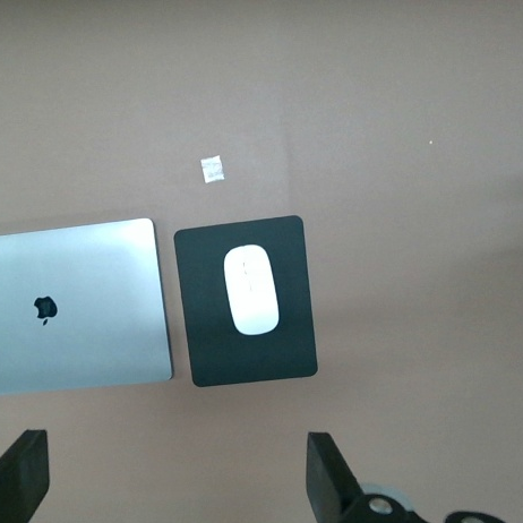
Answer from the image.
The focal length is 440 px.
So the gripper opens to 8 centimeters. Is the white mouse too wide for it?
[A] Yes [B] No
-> [B]
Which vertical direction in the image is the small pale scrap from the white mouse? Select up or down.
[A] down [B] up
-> [B]
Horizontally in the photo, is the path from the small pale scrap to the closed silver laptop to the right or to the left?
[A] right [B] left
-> [B]
